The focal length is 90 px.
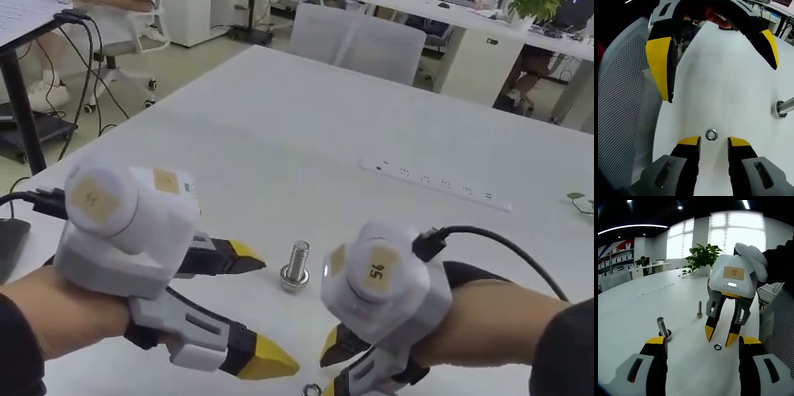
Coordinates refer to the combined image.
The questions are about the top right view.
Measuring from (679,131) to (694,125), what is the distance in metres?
0.03

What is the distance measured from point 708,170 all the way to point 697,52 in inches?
10.30

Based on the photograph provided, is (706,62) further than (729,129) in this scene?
Yes

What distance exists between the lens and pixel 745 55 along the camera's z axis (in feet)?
0.59

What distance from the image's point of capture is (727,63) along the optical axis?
6.94 inches

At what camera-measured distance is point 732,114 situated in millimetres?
135

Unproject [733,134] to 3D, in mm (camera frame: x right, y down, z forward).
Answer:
(58, 59, 123)

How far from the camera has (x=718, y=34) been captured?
0.24 meters

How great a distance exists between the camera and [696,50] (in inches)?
8.37

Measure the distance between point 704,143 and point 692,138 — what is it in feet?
0.15

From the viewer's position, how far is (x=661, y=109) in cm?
16.7

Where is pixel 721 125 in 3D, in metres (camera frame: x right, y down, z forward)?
(0.041, 0.046, 0.132)

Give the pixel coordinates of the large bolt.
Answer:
(787, 106)

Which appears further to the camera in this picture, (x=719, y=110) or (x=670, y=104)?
(x=670, y=104)

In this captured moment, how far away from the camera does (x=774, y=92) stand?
12.9 cm

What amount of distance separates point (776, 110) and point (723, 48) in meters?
0.20

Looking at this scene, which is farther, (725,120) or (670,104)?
(670,104)

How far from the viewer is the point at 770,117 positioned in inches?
4.53
